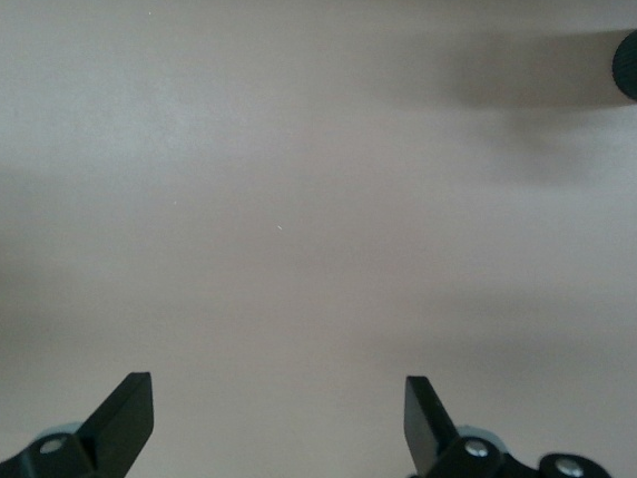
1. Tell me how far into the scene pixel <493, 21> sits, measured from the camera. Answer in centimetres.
56.1 centimeters
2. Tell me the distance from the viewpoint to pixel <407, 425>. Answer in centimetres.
14.9 centimeters
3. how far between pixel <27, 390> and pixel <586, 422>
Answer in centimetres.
82.5 centimeters
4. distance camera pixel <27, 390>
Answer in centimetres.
63.7 centimeters
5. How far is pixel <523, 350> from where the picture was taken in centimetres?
61.8 centimeters
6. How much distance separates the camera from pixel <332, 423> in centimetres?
63.7 centimeters
